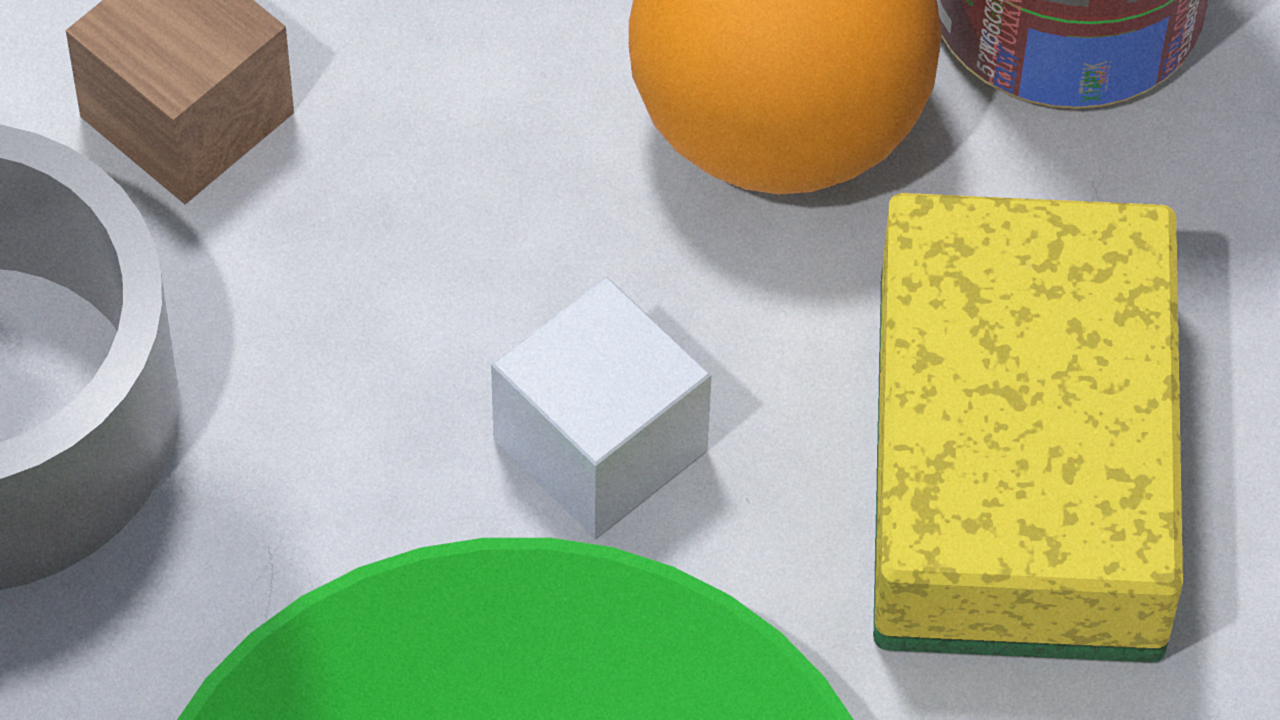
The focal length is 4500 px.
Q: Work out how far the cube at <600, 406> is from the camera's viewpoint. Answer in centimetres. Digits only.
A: 97.4
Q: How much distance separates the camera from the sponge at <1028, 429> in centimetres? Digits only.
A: 97.2
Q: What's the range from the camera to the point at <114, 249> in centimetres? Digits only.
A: 97.8
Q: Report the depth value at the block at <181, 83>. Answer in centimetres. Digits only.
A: 101.4
